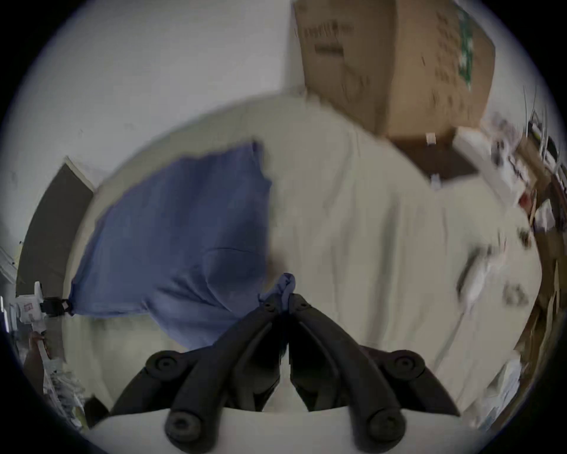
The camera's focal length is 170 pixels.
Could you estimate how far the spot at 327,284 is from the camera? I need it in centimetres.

17.3 cm

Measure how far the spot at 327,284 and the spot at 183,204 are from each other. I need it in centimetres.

26.4 cm

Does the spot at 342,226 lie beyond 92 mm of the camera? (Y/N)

Y

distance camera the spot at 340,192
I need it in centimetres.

22.9 cm

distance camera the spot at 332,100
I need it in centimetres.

41.5 cm

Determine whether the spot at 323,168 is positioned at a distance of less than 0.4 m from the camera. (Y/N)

Y

